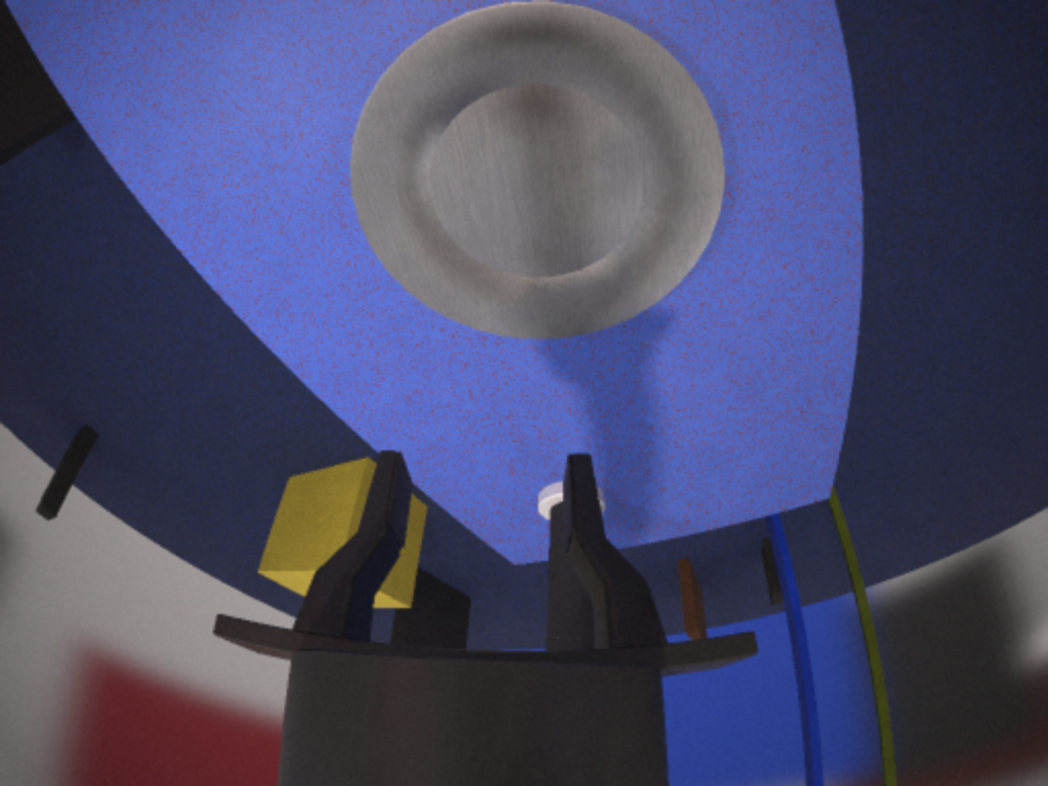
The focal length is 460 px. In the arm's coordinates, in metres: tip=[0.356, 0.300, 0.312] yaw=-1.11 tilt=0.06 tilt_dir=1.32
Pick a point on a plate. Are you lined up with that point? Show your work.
Plate: at (537, 170)
Spot straight below the gripper: (522, 172)
Gap right in the image ≈ 0.011 m
Gap up in the image ≈ 0.001 m
Image right, in the arm's axes = (cos(yaw), sin(yaw)) = (cos(-1.11), sin(-1.11)) = (0.445, -0.896)
Image up, in the arm's axes = (-sin(yaw), cos(yaw)) = (0.896, 0.445)
Move = gap right * image right + gap up * image up = 0.011 * (0.445, -0.896) + 0.001 * (0.896, 0.445) = (0.006, -0.009) m
Target = tip + move = (0.356, 0.300) + (0.006, -0.009) = (0.362, 0.291) m
Distance to move = sqrt(0.006^2 + (-0.009)^2) = 0.011 m
Lined up (within 0.02 m)? 0.011 < 0.02, so yes
